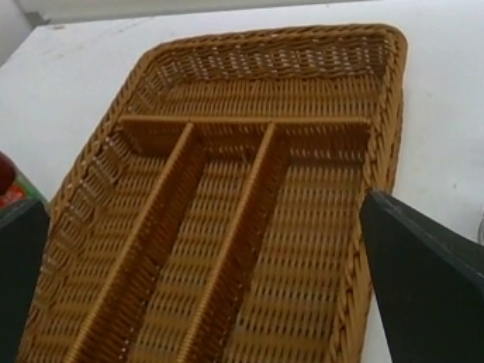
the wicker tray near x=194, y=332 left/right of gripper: left
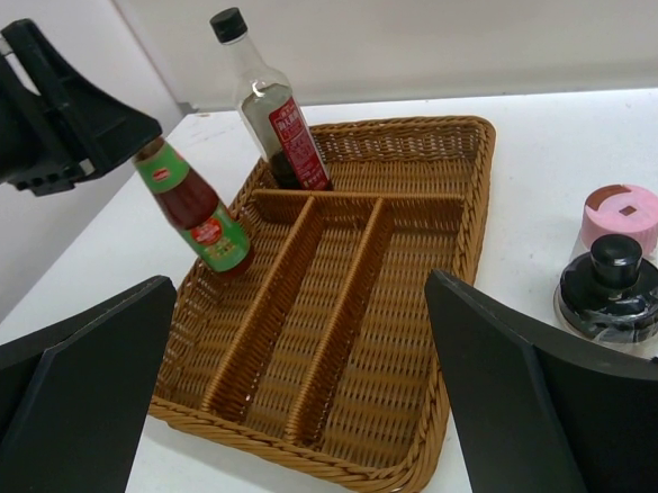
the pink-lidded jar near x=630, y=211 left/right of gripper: right
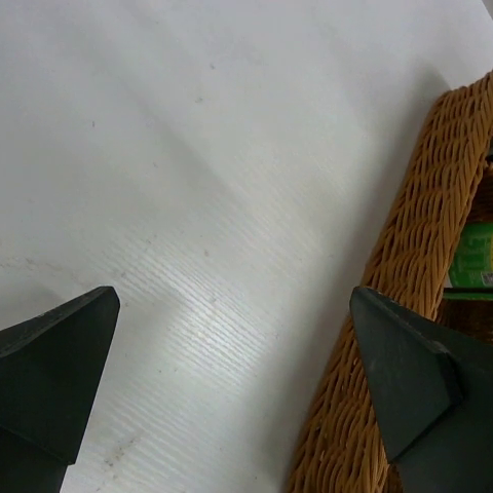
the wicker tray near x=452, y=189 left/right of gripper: right
